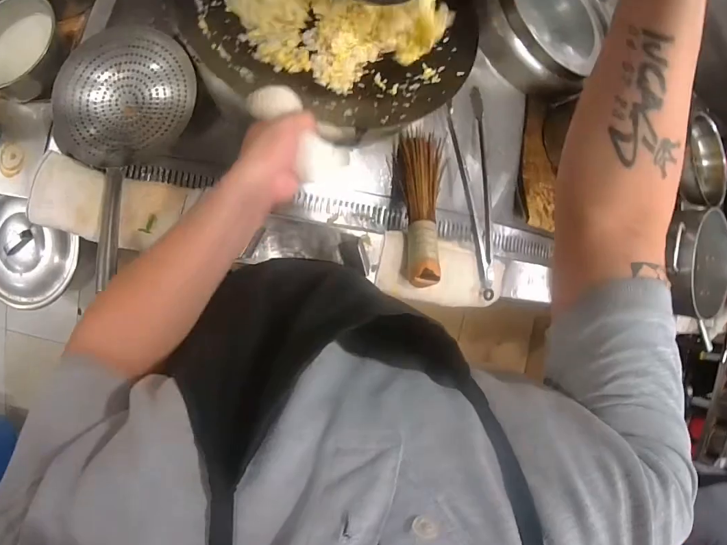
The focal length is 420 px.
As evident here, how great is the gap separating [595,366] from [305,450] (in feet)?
0.595

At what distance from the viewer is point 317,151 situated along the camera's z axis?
424mm

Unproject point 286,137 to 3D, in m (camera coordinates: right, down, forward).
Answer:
(-0.074, -0.134, 0.398)

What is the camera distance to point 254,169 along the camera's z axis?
378 mm

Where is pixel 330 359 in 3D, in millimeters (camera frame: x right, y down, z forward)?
(-22, 60, 285)

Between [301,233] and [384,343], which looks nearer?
[384,343]

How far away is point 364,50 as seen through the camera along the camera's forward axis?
1.895 ft

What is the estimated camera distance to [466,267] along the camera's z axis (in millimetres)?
752

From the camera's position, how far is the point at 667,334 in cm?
22.1

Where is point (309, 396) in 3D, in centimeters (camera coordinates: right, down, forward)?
(-3.1, 7.4, 24.1)

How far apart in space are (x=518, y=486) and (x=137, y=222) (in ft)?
1.915

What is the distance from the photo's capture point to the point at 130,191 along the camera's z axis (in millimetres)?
562

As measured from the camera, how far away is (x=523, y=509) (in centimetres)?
17.6

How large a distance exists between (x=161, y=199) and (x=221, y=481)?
529 mm

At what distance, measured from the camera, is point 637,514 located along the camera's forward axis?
165 millimetres

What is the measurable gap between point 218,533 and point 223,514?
0.034ft

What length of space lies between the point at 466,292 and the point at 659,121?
55.9 centimetres

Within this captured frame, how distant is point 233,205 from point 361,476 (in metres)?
0.267

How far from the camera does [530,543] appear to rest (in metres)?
0.162
